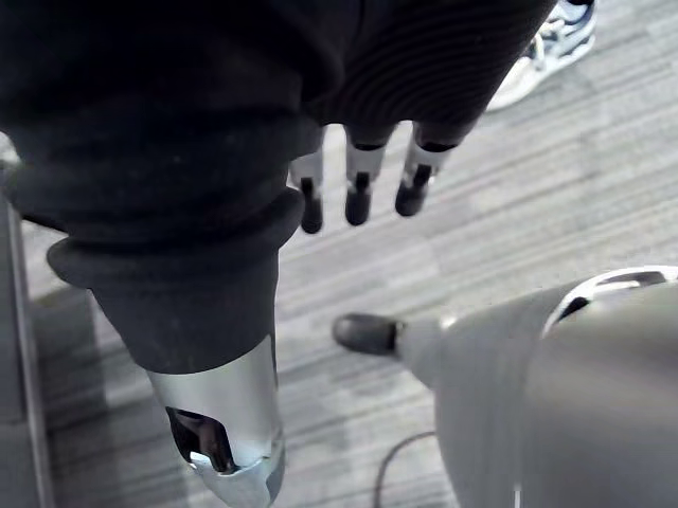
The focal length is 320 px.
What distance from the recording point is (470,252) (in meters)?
0.516

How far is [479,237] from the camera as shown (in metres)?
0.516

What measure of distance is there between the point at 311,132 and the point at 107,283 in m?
0.043

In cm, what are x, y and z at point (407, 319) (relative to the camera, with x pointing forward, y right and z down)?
(52.4, 12.6, 8.4)

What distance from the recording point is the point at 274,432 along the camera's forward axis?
0.083 metres

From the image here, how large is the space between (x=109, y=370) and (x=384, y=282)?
58.6cm

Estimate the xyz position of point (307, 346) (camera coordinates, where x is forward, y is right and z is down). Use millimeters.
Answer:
(561, -40, 139)

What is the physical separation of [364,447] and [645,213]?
0.552m

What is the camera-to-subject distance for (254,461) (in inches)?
3.07

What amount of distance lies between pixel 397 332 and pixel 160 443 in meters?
0.499

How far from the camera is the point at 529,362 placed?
11.7 centimetres

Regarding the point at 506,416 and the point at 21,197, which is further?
the point at 506,416

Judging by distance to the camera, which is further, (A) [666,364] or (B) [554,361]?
(B) [554,361]

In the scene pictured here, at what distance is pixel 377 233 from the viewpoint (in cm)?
56.0

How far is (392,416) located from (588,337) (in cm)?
45.9

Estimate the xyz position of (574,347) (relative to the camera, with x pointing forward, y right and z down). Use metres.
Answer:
(0.102, 0.078, 0.026)

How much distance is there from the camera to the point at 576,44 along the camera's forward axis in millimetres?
483

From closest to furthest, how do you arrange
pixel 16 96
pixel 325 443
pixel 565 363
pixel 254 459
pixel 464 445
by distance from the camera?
pixel 16 96 < pixel 254 459 < pixel 565 363 < pixel 464 445 < pixel 325 443

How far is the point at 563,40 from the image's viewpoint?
0.467 m

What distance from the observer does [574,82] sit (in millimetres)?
511

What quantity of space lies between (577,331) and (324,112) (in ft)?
0.346

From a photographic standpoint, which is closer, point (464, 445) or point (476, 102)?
point (476, 102)

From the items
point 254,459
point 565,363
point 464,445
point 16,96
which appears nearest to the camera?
point 16,96
